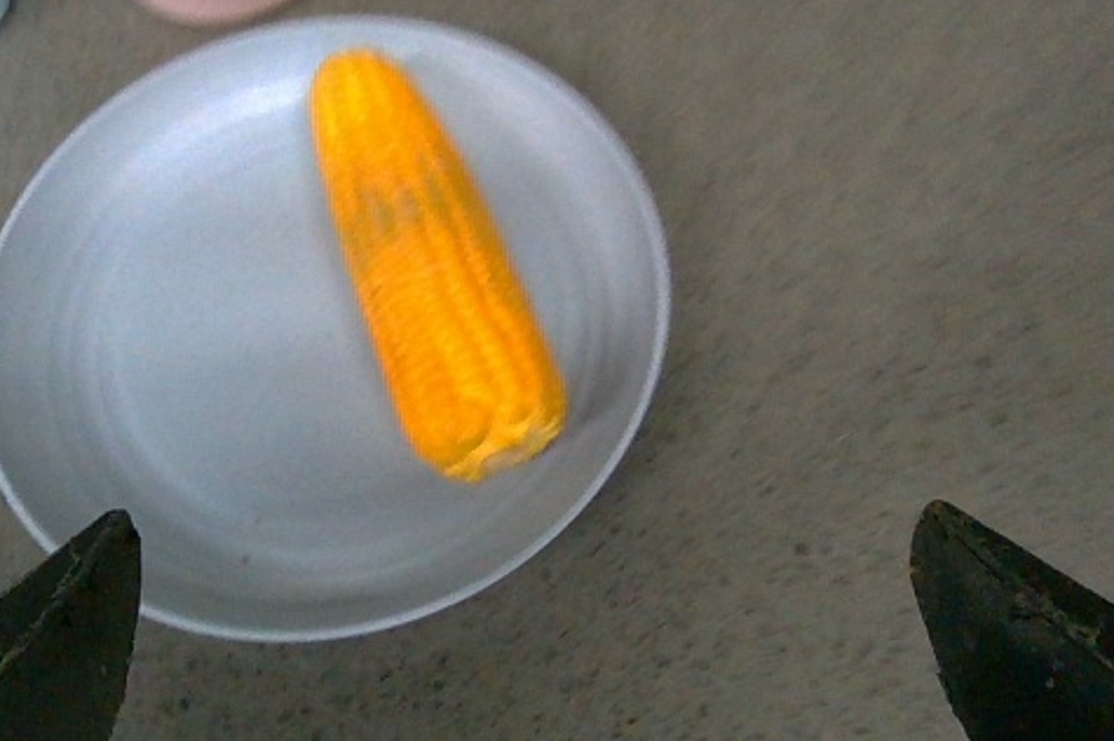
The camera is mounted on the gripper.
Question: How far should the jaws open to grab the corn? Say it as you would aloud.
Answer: five centimetres

